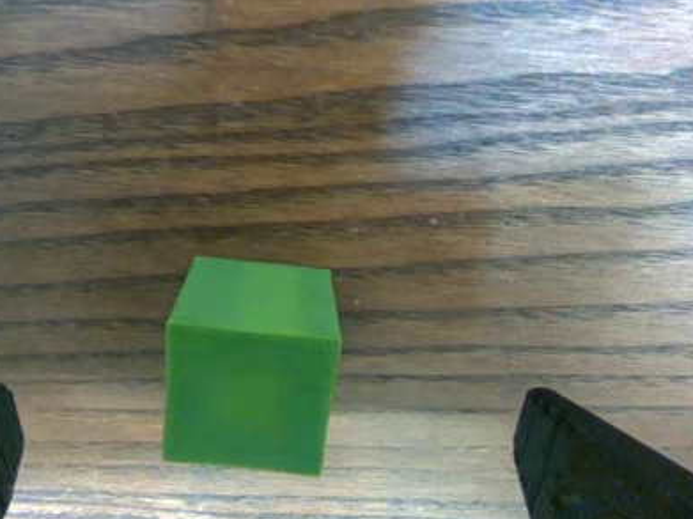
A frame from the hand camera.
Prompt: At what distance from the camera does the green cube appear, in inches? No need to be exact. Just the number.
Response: 3

